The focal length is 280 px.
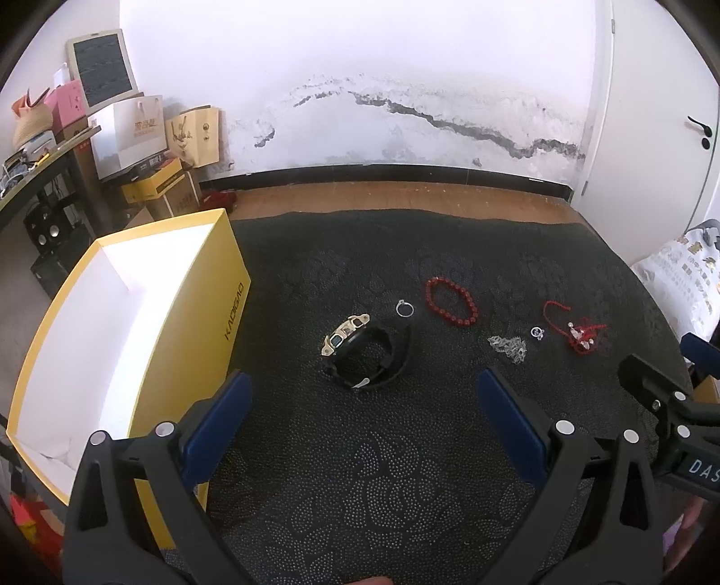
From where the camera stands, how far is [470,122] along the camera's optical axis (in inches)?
48.23

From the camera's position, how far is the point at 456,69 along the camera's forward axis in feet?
3.315

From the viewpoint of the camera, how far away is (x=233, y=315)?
0.879 feet

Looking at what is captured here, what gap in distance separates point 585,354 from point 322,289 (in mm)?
327

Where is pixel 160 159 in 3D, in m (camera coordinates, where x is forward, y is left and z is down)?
(0.975, 0.984, -0.645)

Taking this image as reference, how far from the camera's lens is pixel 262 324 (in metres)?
0.285

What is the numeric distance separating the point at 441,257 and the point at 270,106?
54.50 inches

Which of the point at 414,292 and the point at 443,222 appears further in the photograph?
the point at 443,222

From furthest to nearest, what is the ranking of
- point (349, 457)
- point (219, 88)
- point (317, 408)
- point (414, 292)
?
point (219, 88) > point (414, 292) > point (317, 408) > point (349, 457)

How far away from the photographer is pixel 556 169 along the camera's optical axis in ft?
4.384

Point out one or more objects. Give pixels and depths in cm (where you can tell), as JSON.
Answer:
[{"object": "red cord charm", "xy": [581, 330]}, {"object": "silver chain", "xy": [509, 348]}, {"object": "red bead bracelet", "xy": [450, 300]}, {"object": "small silver ring", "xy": [405, 309]}, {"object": "black watch", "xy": [366, 353], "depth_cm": 25.9}, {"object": "yellow box", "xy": [198, 315], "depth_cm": 19.7}]

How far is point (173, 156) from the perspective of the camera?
105.3 centimetres

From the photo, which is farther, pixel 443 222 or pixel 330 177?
pixel 330 177

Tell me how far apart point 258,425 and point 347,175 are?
1503 mm

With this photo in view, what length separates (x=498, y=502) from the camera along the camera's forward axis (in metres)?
0.151

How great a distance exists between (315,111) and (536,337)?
1450 mm

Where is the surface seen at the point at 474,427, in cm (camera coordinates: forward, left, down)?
(20.2, -9.7, 11.7)

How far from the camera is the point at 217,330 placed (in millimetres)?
227
